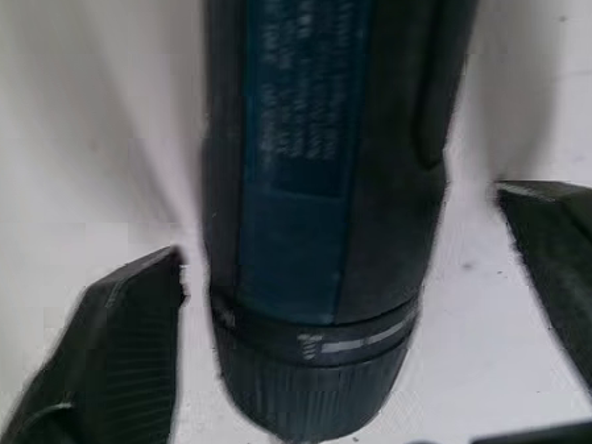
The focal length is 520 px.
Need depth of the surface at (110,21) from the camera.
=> 9 centimeters
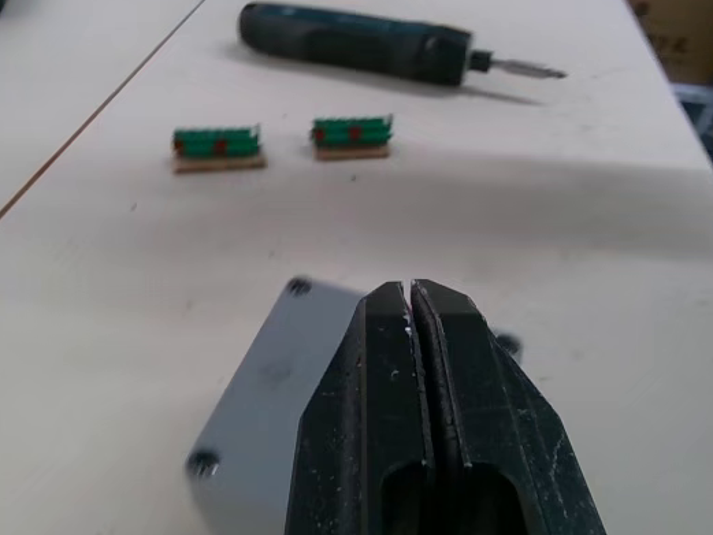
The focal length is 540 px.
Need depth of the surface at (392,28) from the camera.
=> 37 centimeters
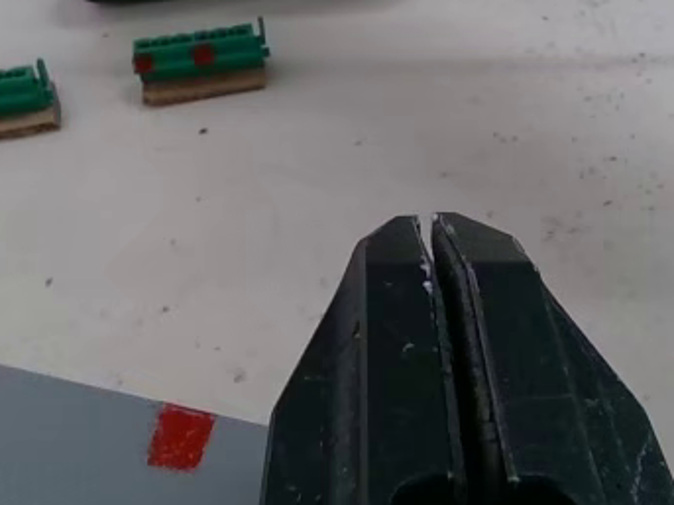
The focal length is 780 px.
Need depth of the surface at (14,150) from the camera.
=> 27 centimeters
